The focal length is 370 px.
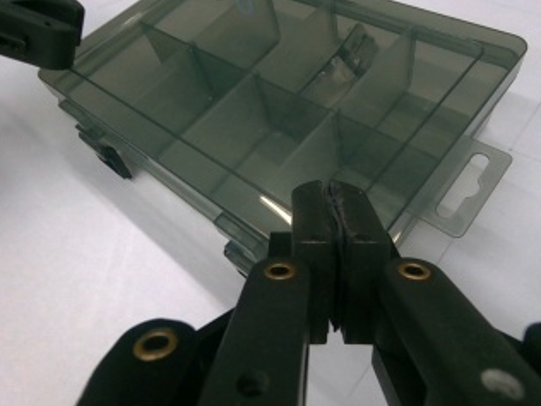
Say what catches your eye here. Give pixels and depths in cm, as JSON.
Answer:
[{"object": "box", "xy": [276, 108], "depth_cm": 18.7}]

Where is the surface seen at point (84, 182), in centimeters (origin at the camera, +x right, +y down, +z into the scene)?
(-10.9, -1.2, 22.7)

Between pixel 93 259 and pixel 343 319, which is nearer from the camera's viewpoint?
pixel 343 319

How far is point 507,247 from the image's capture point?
15.2cm

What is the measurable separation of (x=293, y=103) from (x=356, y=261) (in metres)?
0.112

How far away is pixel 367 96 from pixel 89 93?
0.452 ft

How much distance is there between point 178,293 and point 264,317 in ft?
0.410

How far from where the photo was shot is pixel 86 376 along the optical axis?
0.167 metres

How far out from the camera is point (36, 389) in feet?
0.555

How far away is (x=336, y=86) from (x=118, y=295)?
14.2cm

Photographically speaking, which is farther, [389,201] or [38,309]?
[38,309]

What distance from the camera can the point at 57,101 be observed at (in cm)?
27.2

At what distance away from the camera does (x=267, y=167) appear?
200 mm

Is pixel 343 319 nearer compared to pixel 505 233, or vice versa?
pixel 343 319

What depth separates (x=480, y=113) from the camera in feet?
0.447

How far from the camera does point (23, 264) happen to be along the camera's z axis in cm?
20.6

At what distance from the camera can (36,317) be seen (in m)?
0.188

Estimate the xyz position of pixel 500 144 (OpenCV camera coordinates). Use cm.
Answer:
(11.4, -2.9, 17.6)
